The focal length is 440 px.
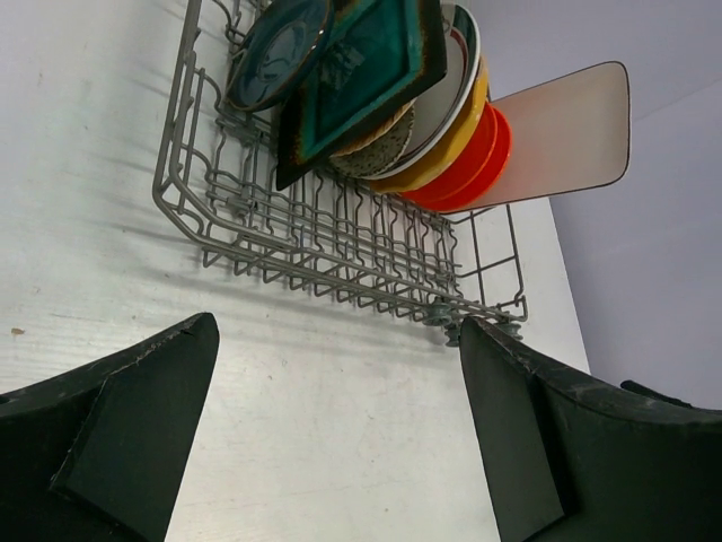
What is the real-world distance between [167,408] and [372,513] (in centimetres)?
36.5

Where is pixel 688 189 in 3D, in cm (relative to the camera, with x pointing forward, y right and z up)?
(78.4, 60.2, 15.4)

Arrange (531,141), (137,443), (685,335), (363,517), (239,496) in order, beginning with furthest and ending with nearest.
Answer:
(685,335), (531,141), (363,517), (239,496), (137,443)

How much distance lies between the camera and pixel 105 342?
316 mm

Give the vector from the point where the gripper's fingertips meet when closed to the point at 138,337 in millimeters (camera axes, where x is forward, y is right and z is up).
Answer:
(182, -156, -30)

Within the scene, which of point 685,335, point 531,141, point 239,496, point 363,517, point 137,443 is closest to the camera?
point 137,443

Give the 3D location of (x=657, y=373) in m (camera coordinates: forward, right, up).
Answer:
(0.765, 0.532, -0.171)

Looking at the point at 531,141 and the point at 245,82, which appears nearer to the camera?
the point at 245,82

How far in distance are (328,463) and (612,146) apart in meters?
0.443

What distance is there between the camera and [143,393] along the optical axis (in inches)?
3.89

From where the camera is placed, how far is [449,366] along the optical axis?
0.553 m

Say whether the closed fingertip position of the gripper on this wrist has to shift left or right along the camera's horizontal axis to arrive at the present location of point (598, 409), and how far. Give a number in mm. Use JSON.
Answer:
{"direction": "right", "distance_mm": 44}

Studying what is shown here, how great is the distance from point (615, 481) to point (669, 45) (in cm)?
90.7

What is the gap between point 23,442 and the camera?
0.207ft

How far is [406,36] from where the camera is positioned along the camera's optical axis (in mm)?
371

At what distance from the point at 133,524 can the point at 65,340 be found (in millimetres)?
254

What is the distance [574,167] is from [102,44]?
1.621ft

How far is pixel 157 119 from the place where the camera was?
0.395 meters

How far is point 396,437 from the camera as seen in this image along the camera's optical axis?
464mm

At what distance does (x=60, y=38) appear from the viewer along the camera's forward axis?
1.184 feet

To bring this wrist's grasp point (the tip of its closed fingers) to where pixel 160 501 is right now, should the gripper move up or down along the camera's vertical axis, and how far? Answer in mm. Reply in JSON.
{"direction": "down", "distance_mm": 39}

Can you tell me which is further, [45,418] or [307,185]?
[307,185]

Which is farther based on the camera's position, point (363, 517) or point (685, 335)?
point (685, 335)

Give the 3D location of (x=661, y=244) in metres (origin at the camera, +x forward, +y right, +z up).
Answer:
(0.800, 0.564, 0.056)

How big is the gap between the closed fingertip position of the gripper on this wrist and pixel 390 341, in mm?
359

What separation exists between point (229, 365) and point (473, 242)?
1.451ft

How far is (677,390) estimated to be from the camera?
2.426ft
